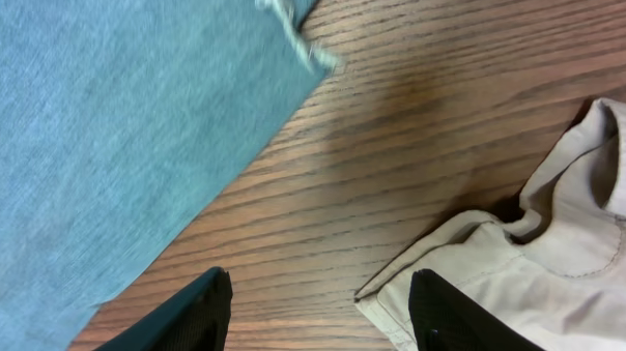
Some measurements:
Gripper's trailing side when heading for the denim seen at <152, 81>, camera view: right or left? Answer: right
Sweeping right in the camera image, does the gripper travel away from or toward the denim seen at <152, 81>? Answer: away from
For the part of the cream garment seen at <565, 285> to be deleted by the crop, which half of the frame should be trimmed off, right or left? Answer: right
